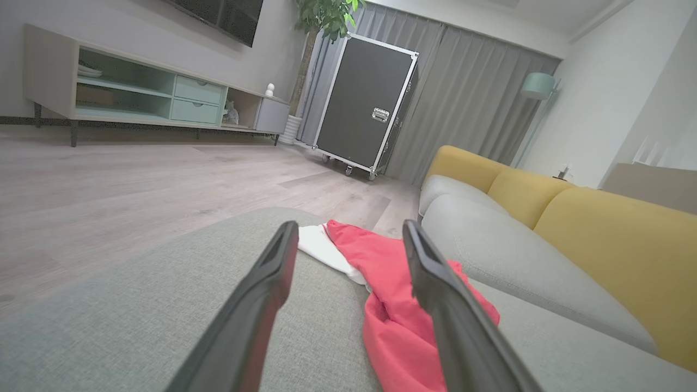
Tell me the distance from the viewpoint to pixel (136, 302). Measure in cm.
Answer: around 22.7 cm
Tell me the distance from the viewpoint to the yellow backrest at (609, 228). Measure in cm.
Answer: around 100.0 cm
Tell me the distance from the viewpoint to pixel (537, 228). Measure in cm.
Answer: around 152.8 cm
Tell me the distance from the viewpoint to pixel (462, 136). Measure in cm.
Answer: around 341.4 cm
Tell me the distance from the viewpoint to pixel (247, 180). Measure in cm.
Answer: around 166.0 cm
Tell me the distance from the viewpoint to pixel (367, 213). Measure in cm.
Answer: around 186.2 cm
